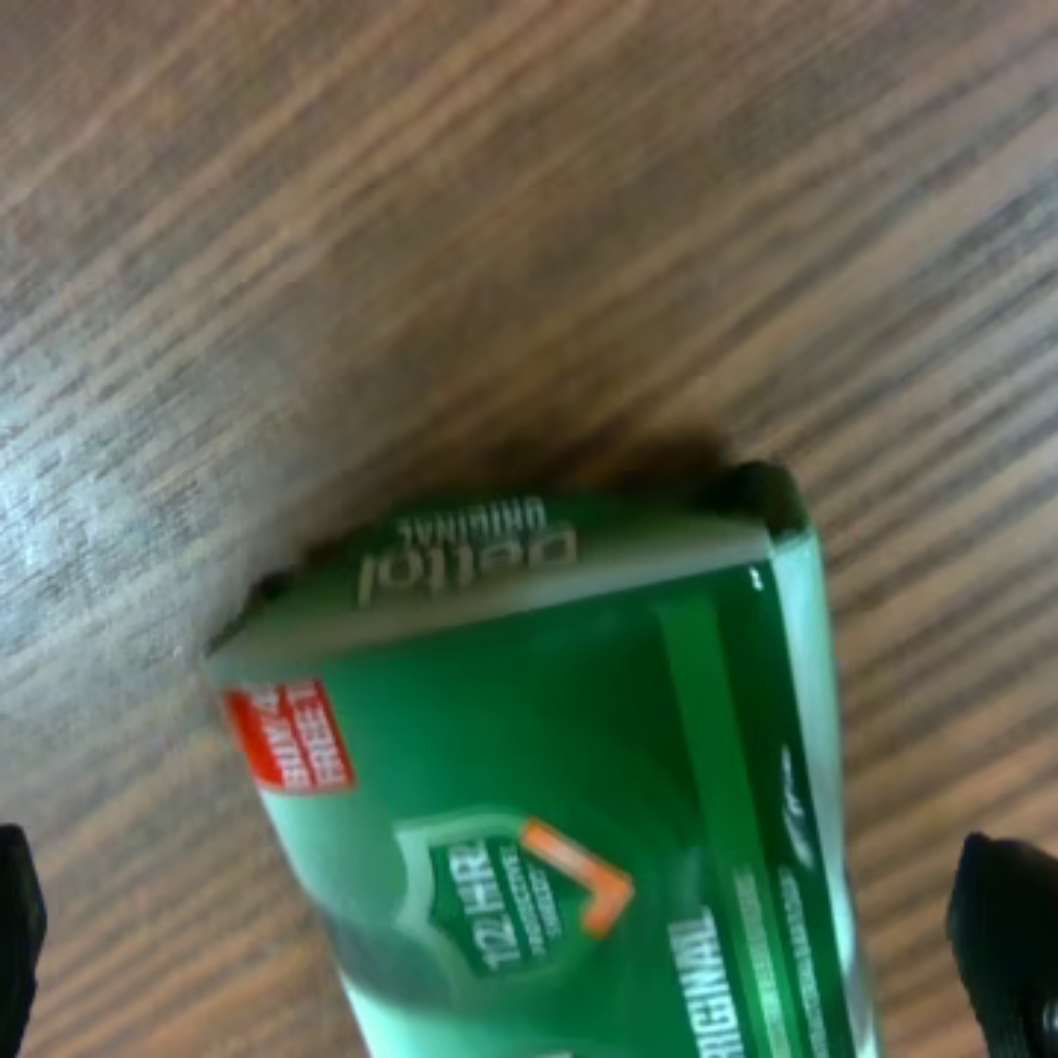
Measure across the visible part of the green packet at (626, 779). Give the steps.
Actual size ≈ 5.0 cm
Opposite edges: (271, 819), (837, 756)
Apparent size = √((837 - 271)² + (819 - 756)²) = 569 px
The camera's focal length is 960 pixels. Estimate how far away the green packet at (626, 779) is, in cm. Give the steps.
Distance = focal length × actual size / apparent size = 960 × 5.0 / 569 = 8.4 cm
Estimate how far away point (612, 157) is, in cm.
9.0
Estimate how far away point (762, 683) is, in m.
0.077
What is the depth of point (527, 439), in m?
0.101
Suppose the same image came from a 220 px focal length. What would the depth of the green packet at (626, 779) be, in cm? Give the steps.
Distance = focal length × actual size / apparent size = 220 × 5.0 / 569 = 1.9 cm
